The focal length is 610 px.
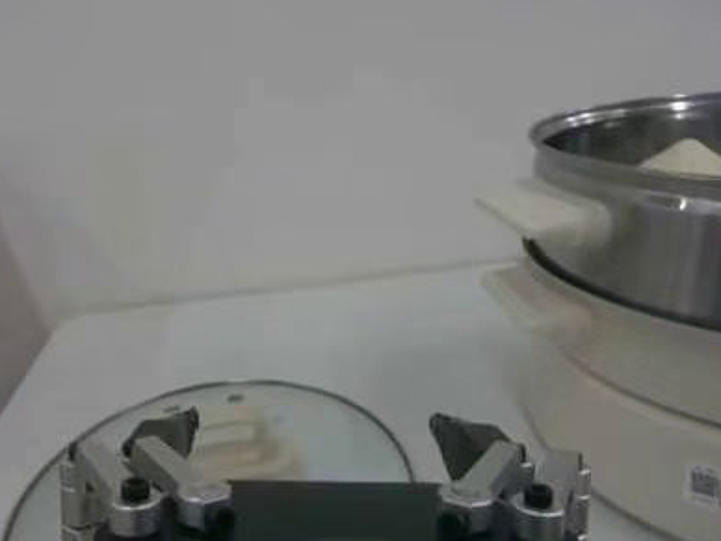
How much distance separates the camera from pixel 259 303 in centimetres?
70.4

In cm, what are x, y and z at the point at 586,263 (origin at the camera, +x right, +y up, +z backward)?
(12.6, 0.4, -35.9)

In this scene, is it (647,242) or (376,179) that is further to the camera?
(376,179)

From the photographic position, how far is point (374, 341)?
24.08 inches

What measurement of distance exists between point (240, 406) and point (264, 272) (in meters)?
0.332

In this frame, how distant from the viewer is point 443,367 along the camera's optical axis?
563 mm

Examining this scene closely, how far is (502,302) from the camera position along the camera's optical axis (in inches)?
15.73

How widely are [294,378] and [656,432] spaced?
302 mm

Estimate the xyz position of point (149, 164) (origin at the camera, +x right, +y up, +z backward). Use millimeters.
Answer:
(-236, 118, -662)

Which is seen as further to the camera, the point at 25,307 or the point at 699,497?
the point at 25,307

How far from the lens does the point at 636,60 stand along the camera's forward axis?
69.8 centimetres

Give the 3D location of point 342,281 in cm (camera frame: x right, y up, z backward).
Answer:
(-2.3, -1.4, -74.6)

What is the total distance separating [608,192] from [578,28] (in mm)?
417

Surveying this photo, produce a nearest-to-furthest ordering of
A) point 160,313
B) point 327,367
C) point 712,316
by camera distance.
point 712,316 < point 327,367 < point 160,313

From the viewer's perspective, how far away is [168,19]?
608 mm

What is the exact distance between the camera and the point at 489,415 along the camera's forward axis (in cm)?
49.8

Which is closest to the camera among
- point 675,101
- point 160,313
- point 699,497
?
point 699,497

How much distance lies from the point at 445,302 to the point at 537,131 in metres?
0.281

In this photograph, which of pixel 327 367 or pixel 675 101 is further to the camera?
pixel 327 367

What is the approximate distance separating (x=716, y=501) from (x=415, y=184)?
0.453 meters

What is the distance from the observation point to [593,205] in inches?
13.31

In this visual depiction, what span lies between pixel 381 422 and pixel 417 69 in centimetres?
38.4

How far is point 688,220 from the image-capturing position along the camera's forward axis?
305 millimetres
